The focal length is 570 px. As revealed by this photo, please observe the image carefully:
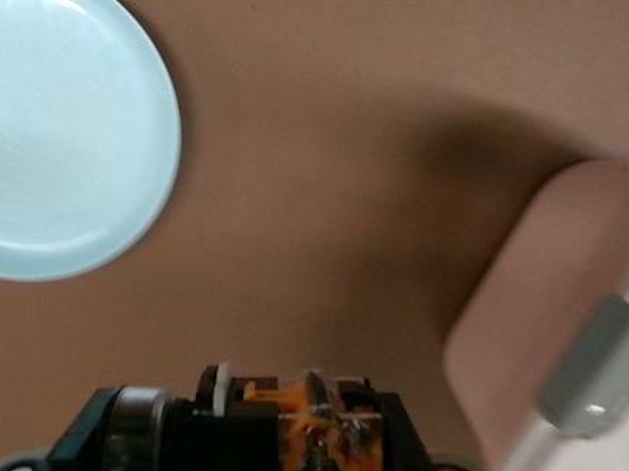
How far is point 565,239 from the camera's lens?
342mm

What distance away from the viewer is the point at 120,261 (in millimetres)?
361

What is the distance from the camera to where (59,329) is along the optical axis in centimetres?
37.0

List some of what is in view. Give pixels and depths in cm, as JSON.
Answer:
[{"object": "orange switch", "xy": [315, 468], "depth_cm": 12.6}]

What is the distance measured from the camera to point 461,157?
1.220 feet

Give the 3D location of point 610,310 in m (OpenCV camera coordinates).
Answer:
(0.133, 0.034, 0.263)

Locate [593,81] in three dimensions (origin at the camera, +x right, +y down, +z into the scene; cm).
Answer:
(17.8, -9.9, 36.8)

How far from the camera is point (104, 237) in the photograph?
13.54 inches

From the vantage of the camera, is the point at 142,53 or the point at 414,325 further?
the point at 414,325

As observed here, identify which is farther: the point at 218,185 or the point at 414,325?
the point at 414,325

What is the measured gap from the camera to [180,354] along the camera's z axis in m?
0.39

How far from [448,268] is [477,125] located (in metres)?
0.10

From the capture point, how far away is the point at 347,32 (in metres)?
0.34

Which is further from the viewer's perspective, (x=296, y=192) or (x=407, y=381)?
(x=407, y=381)

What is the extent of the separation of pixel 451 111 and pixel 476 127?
0.066 ft

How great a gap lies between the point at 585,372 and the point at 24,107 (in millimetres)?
323

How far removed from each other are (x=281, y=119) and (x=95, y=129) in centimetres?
11.1

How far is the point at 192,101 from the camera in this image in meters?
0.33
